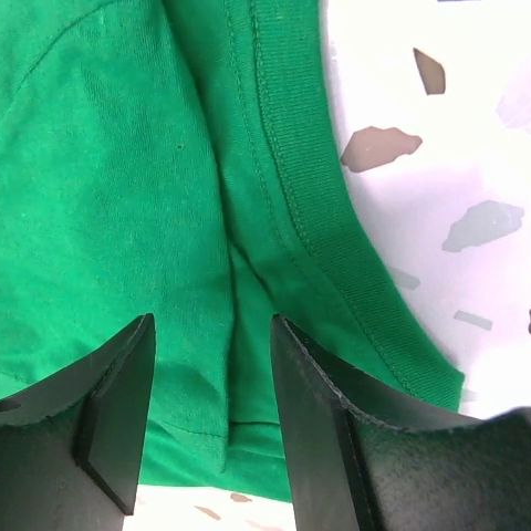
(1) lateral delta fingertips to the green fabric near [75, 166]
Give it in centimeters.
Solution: Probably 4.7 centimetres to the left.
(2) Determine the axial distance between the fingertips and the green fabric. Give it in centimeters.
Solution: About 4.1 centimetres along the axis.
